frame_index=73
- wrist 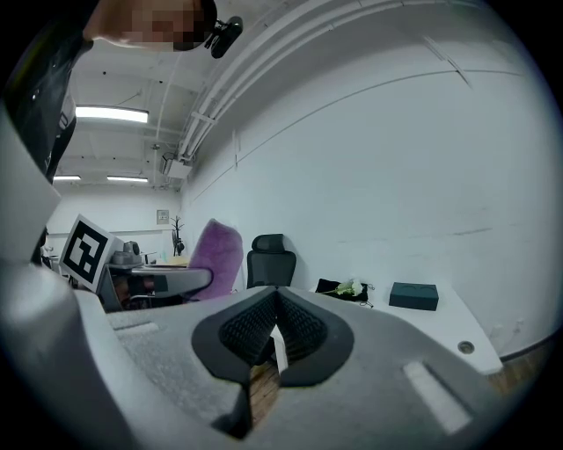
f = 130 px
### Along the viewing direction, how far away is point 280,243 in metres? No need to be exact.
1.1 m

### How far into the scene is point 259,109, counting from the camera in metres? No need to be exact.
1.4 m

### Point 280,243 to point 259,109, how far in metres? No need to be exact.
1.7 m

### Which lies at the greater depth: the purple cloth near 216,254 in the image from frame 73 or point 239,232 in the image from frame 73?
point 239,232 in the image from frame 73

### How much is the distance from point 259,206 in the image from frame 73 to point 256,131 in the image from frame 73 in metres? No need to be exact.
1.0 m

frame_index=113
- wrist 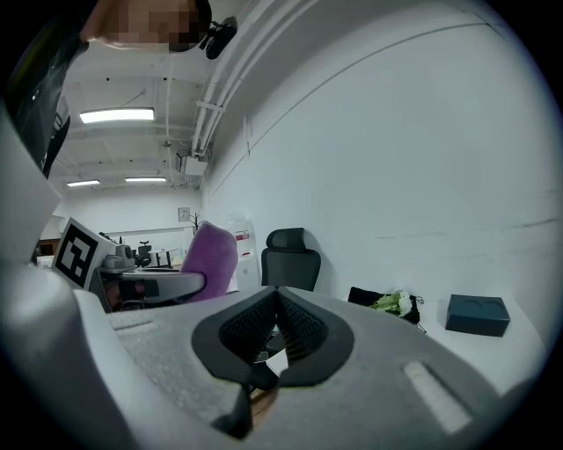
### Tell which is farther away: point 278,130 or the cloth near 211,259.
point 278,130

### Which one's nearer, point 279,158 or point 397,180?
point 397,180

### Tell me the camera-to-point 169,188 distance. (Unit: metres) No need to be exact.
4.2 m

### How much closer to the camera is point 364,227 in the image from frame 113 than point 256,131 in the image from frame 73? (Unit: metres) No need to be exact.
0.8 m

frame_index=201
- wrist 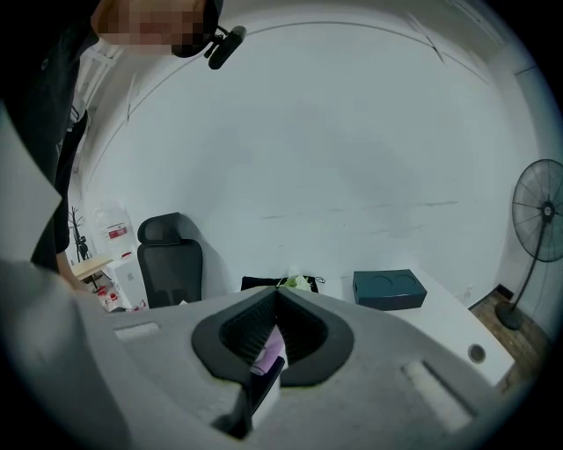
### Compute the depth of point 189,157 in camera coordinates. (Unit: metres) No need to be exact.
0.6 m

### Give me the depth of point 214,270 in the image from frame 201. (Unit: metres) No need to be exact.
0.7 m

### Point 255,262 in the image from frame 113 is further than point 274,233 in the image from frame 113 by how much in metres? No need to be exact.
0.5 m

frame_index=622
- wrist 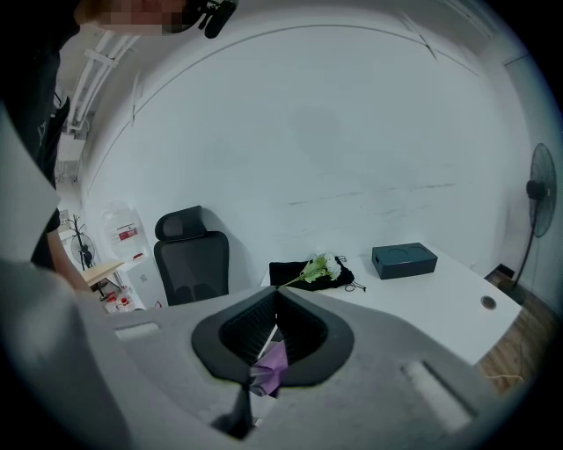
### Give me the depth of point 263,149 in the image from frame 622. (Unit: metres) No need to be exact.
0.6 m

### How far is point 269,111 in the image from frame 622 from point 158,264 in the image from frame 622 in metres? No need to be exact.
1.0 m

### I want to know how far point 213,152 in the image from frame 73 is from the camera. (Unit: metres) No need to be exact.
2.3 m

